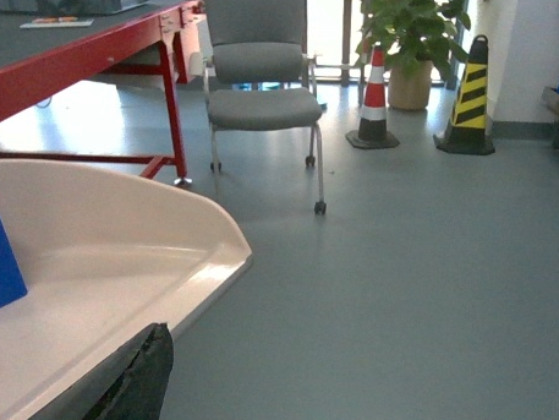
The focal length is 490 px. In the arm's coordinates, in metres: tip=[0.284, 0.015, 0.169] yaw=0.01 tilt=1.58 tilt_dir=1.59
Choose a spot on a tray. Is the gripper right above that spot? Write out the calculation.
Tray: at (110, 246)
Where the gripper would land: below the image
Gap right in the image ≈ -0.139 m
Gap up in the image ≈ 0.168 m
Image right, in the arm's axes = (cos(yaw), sin(yaw)) = (cos(0.01), sin(0.01)) = (1.000, 0.010)
Image up, in the arm's axes = (-sin(yaw), cos(yaw)) = (-0.010, 1.000)
Move = gap right × image right + gap up × image up = -0.139 × (1.000, 0.010) + 0.168 × (-0.010, 1.000) = (-0.141, 0.167) m
New position = tip + move = (0.284, 0.015) + (-0.141, 0.167) = (0.143, 0.182) m
Distance to move = √((-0.141)² + 0.167²) = 0.219 m
Lined up (within 0.02 m)? 0.219 ≥ 0.02, so no
